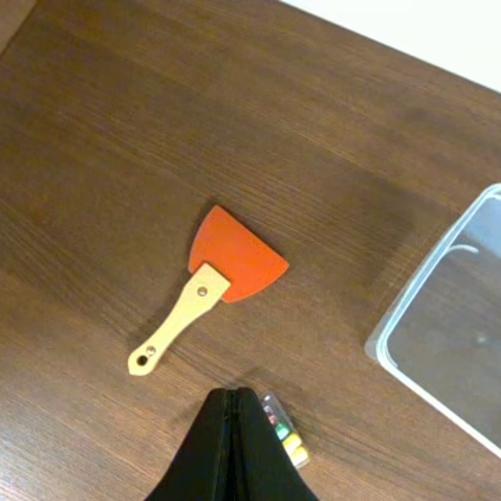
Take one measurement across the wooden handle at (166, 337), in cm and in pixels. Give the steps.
Actual size ≈ 12.7 cm
Edge pixels: (137, 375), (217, 272)
Size in the image = √((217 − 137)² + (375 − 272)²) = 130 px
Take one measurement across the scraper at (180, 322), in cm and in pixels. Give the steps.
Actual size ≈ 18.0 cm
Edge pixels: (137, 375), (253, 234)
Size in the image = √((253 − 137)² + (375 − 234)²) = 183 px
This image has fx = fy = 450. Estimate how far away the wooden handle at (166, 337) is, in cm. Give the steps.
Distance = focal length × actual size ÷ size in the image = 450 × 12.7 ÷ 130 = 44.0 cm
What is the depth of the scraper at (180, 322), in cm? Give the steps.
Distance = focal length × actual size ÷ size in the image = 450 × 18.0 ÷ 183 = 44.3 cm
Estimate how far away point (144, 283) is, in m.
0.471
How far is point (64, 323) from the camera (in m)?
0.466
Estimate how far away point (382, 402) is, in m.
0.433
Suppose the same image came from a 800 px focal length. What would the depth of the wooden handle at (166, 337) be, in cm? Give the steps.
Distance = focal length × actual size ÷ size in the image = 800 × 12.7 ÷ 130 = 78.2 cm
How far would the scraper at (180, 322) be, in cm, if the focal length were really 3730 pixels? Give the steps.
Distance = focal length × actual size ÷ size in the image = 3730 × 18.0 ÷ 183 = 366.9 cm
